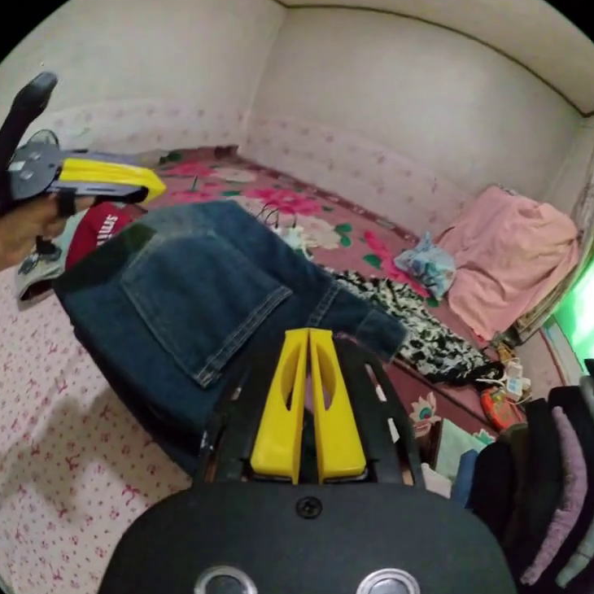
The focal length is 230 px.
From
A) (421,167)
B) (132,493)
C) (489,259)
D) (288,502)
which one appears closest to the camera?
(288,502)

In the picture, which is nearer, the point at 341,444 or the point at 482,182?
the point at 341,444

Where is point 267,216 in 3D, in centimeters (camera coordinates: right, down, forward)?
(-16.1, -44.1, 120.9)

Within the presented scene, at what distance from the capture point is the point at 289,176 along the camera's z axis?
2.03m

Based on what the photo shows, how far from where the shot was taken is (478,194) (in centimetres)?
138.1

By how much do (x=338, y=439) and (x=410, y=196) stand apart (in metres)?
2.04

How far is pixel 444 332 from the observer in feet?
2.68

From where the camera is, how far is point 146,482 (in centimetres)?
24.7

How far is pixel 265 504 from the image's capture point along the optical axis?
0.125 feet

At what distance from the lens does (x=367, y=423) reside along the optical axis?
0.213 feet

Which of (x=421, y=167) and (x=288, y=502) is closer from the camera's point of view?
(x=288, y=502)

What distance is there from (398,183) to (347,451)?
6.740 feet

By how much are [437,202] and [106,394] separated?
85.76 inches

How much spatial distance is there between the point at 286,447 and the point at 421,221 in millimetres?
2066

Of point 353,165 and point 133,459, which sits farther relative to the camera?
point 353,165

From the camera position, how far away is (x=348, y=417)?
0.222 ft

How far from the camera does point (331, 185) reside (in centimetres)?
192.4

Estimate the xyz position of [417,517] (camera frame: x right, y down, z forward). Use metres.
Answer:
(0.028, 0.050, 0.032)

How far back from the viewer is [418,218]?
1.71 metres

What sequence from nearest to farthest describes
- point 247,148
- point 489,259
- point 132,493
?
point 132,493
point 489,259
point 247,148

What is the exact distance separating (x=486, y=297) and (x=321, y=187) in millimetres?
1601

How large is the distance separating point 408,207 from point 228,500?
207.7cm

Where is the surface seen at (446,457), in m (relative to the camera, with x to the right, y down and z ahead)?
(0.310, 0.318, 0.327)
